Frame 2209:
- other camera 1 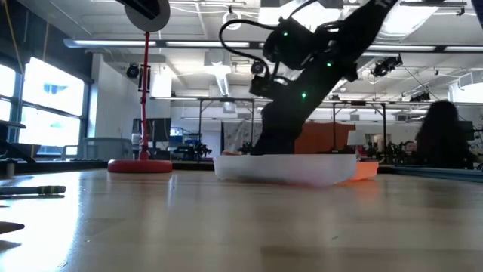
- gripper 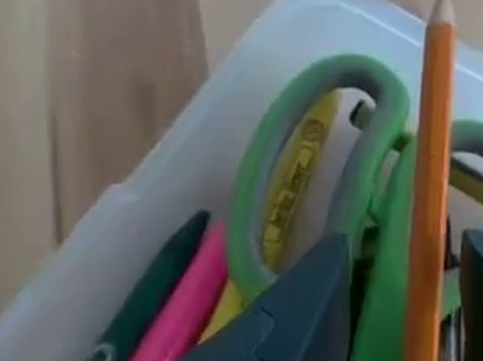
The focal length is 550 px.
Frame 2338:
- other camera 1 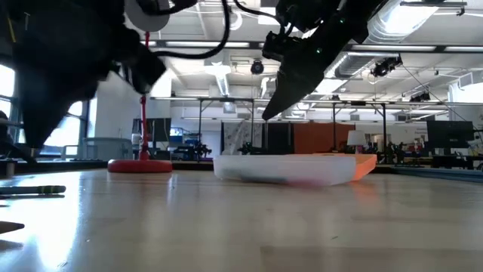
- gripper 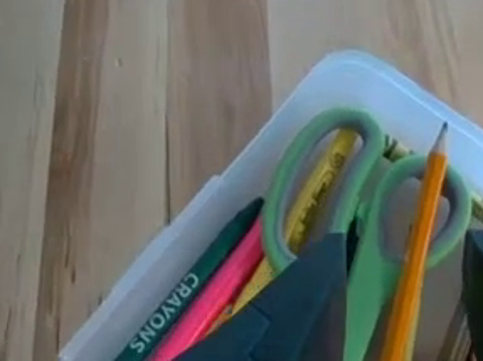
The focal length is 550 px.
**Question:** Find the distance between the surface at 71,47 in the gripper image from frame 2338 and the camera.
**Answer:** I'd estimate 25 cm.

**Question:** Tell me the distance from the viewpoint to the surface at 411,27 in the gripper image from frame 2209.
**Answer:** Maybe 14 cm.

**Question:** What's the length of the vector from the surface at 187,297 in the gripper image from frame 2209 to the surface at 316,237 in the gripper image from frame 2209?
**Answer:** Roughly 3 cm.

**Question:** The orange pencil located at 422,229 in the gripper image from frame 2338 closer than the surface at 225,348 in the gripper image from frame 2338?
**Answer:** Nope.

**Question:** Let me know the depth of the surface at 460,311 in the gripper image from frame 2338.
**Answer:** It's roughly 20 cm from the lens.

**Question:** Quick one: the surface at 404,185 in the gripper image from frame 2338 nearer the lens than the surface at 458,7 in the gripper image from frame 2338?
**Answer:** Yep.

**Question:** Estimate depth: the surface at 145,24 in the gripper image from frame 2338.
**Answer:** It's about 25 cm away.

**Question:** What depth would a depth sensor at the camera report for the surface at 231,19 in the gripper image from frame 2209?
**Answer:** Around 18 cm.

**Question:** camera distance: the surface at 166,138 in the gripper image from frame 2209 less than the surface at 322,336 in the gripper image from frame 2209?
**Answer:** Nope.

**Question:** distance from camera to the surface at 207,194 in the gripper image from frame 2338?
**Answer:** I'd estimate 20 cm.

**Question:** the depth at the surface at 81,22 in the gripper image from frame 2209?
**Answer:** Maybe 18 cm.

